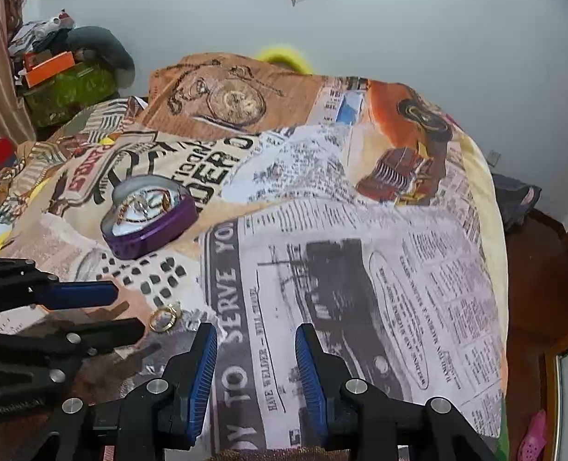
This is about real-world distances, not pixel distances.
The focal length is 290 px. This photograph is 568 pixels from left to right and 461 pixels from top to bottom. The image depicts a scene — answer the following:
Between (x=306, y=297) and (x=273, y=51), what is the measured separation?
1391mm

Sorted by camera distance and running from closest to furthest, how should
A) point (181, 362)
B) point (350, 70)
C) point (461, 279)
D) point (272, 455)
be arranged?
1. point (181, 362)
2. point (272, 455)
3. point (461, 279)
4. point (350, 70)

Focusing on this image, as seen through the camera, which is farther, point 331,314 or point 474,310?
point 474,310

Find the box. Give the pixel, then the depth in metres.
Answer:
(151, 220), 0.267 metres

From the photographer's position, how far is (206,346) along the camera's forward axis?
0.097 metres

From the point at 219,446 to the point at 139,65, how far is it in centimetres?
186.5

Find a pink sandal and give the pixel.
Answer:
(532, 438)

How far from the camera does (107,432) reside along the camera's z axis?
5.2 centimetres

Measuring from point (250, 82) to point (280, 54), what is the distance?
785mm

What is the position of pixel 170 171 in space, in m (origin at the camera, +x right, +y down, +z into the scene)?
(-0.148, -0.082, 0.354)

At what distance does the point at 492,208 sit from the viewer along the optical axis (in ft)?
1.439

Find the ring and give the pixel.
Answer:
[163,317]

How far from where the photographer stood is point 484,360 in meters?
0.195

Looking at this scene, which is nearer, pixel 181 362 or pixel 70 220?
pixel 181 362

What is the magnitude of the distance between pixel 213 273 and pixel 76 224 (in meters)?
0.215

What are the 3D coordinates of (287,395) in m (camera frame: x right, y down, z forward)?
(0.004, 0.097, 0.150)

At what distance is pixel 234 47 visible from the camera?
1.241 metres

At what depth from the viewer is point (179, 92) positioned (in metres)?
0.553

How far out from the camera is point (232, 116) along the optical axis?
56.7 cm

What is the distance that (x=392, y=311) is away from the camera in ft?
0.747
